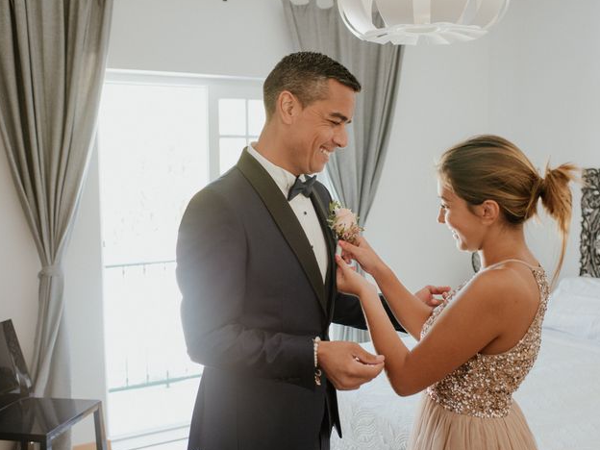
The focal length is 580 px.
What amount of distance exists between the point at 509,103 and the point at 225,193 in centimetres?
365

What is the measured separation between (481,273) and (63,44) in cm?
250

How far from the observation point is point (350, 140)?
389 cm

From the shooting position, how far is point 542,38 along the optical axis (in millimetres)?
4207

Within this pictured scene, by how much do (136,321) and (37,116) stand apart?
8.14 ft

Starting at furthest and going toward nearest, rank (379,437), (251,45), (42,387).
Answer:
(251,45)
(42,387)
(379,437)

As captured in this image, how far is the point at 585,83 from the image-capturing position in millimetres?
3915

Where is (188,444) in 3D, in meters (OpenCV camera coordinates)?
(-0.29, 0.58, 1.54)

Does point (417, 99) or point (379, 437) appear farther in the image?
point (417, 99)

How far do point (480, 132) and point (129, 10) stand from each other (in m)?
2.79

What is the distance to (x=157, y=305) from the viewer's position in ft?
16.7

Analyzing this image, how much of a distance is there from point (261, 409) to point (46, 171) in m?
2.13

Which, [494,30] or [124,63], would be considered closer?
[124,63]

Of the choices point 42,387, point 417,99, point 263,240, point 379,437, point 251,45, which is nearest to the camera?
point 263,240

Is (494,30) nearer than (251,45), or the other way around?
(251,45)

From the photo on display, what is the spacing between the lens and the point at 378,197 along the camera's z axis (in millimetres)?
4205

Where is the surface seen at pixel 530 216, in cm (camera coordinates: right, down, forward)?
(61, -2, 154)

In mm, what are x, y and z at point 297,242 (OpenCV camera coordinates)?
(-6, 45, 1464)

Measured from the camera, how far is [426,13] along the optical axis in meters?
1.69

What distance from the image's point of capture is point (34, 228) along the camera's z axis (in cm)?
302

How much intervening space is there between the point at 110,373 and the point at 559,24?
438cm

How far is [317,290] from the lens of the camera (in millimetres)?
1480

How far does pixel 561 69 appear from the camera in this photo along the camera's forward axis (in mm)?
4086
